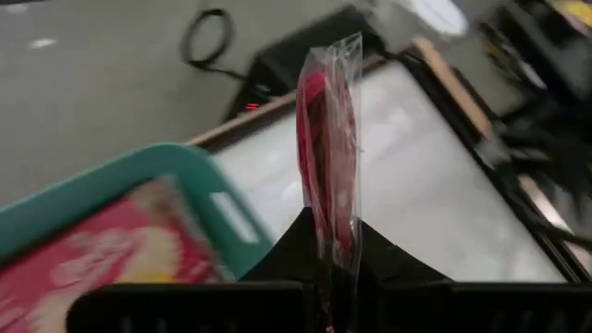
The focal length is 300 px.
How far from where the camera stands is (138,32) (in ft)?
4.331

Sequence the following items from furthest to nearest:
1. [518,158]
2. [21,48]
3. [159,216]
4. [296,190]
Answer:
[21,48] → [518,158] → [296,190] → [159,216]

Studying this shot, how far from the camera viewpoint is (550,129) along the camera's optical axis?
85.0cm

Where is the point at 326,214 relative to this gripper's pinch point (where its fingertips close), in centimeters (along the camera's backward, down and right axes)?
(2.3, -0.6, -0.2)

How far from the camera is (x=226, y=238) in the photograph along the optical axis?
322mm

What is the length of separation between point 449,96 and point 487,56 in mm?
2772

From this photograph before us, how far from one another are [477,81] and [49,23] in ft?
9.614

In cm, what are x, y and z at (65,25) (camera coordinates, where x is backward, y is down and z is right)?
(-119.2, -58.1, -93.8)

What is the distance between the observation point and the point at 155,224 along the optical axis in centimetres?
26.8

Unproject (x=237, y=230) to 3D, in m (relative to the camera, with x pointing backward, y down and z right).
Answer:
(-0.304, 0.062, -0.062)

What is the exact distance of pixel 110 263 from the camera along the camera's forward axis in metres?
0.243

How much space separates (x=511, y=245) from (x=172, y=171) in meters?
0.689

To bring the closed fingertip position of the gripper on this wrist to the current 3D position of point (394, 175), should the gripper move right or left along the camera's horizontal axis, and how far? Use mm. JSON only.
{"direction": "right", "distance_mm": 166}

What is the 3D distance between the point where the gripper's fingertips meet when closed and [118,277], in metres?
0.219

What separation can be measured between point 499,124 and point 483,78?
231.1cm

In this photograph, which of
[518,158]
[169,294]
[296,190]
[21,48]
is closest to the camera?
[169,294]

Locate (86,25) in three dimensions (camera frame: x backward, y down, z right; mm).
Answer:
(-1230, -599, -880)

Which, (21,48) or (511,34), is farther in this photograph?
(21,48)

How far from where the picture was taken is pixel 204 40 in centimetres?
141.9

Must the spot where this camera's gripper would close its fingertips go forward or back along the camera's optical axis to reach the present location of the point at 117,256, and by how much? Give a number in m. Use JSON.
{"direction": "forward", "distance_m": 0.137}

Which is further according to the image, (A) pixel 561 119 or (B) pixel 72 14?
(B) pixel 72 14

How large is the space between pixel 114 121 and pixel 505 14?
134.7 cm

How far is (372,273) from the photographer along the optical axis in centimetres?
6.1

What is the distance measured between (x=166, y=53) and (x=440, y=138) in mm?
1227

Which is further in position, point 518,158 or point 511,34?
point 511,34

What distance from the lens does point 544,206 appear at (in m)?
0.722

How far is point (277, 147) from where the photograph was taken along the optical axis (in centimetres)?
45.4
